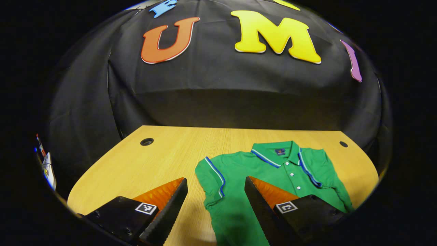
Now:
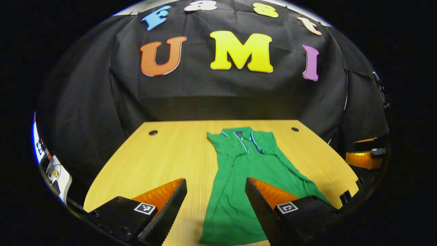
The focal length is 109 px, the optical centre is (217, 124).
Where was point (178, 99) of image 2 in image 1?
[185, 95]
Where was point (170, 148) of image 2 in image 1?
[161, 175]
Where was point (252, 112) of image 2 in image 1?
[294, 119]
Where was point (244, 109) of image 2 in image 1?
[284, 114]
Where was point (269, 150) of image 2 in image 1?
[324, 184]
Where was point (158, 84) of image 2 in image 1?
[159, 73]
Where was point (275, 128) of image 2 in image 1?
[322, 143]
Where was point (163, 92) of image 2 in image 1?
[166, 84]
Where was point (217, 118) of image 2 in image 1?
[244, 125]
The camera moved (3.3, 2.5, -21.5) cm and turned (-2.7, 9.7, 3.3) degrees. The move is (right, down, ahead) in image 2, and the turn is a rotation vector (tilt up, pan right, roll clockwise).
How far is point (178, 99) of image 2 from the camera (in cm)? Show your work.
In image 1: (185, 95)
Lens distortion: too large to triangulate
Depth by eye: about 56.1 cm
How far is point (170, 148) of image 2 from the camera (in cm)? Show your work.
In image 1: (161, 175)
Lens distortion: too large to triangulate
Depth by eye: about 41.0 cm
